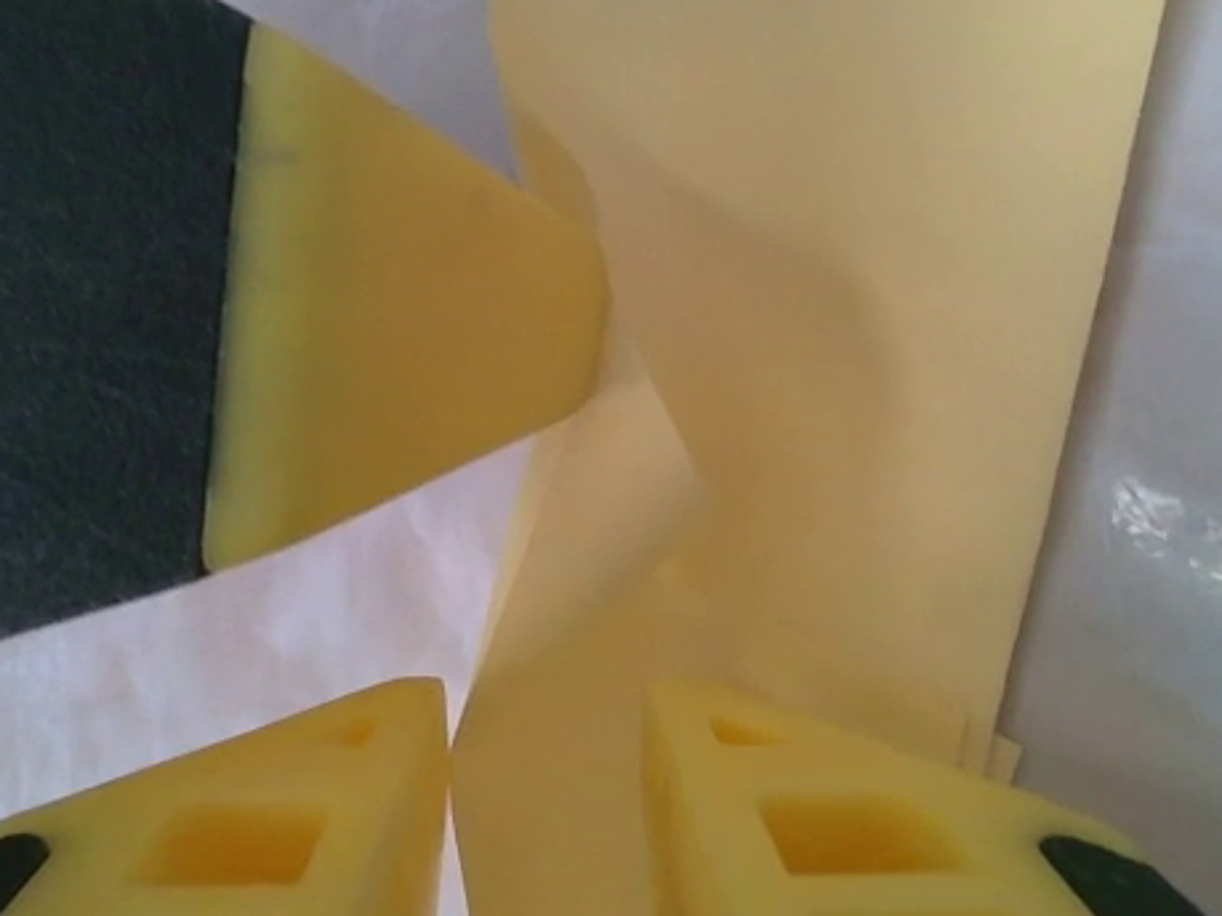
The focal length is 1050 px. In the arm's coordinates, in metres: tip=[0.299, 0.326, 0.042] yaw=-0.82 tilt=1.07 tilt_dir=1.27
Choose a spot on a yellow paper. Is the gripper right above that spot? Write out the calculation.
Yellow paper: at (826, 78)
Going straight down, the gripper lands at: (548, 726)
Error right in the picture ~ 0.024 m
Error up in the picture ~ 0.071 m
Picture right, in the arm's axes = (cos(yaw), sin(yaw)) = (cos(-0.82), sin(-0.82)) = (0.682, -0.731)
Picture up, in the arm's axes = (-sin(yaw), cos(yaw)) = (0.731, 0.682)
Move = error right * picture right + error up * picture up = 0.024 * (0.682, -0.731) + 0.071 * (0.731, 0.682) = (0.068, 0.031) m
New position = tip + move = (0.299, 0.326) + (0.068, 0.031) = (0.367, 0.357) m
Distance to move = sqrt(0.068**2 + 0.031**2) = 0.075 m
Lined up (within 0.02 m)? 0.075 >= 0.02, so no
